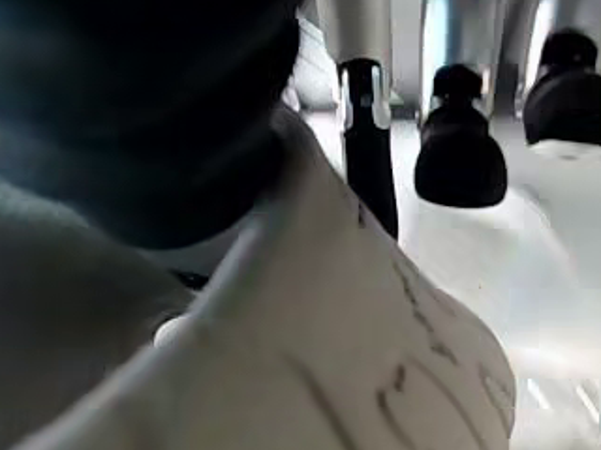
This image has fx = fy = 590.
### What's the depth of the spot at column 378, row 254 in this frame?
10.1 centimeters

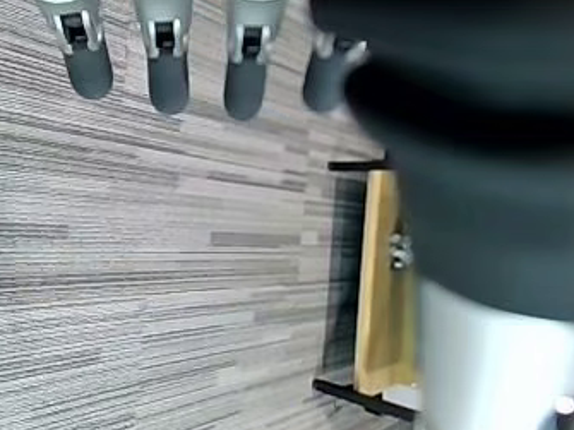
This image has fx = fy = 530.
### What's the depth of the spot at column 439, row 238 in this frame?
7.1 centimeters

